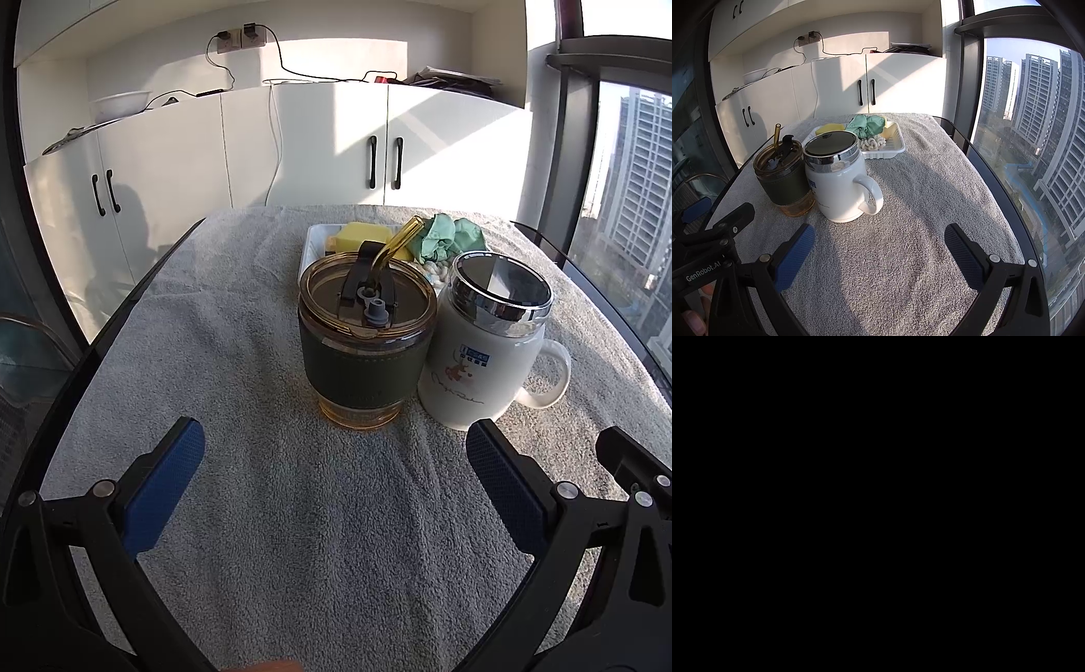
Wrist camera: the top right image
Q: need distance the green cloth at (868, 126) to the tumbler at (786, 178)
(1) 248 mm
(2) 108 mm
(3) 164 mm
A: (1)
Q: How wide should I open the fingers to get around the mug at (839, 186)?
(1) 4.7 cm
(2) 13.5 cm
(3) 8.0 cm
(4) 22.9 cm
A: (3)
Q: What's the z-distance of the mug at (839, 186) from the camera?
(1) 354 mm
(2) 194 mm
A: (2)
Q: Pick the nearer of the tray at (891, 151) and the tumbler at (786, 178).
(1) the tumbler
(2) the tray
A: (1)
